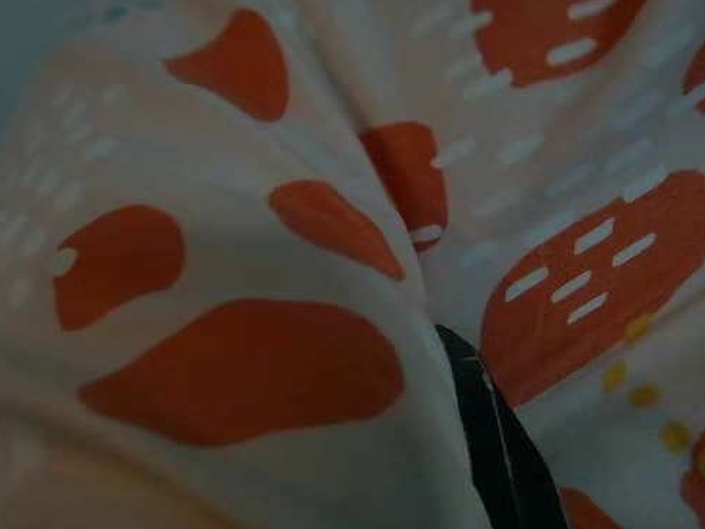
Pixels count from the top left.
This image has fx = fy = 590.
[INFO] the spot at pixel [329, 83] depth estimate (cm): 10.5
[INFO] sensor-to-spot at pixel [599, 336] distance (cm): 9.5
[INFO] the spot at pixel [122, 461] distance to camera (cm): 6.9
